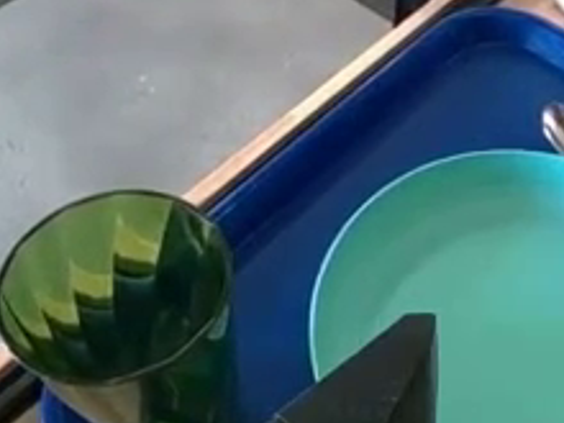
What's the range from the camera to the surface at 19,290?
=> approximately 36.6 centimetres
I'd like the distance from the camera to the surface at 352,396.
=> approximately 8.0 centimetres
Give me the direct distance from the surface at 560,347 to the surface at 352,396.
=> approximately 43.9 centimetres
I want to know how far the surface at 560,347 is from the camera.
=> approximately 48.3 centimetres
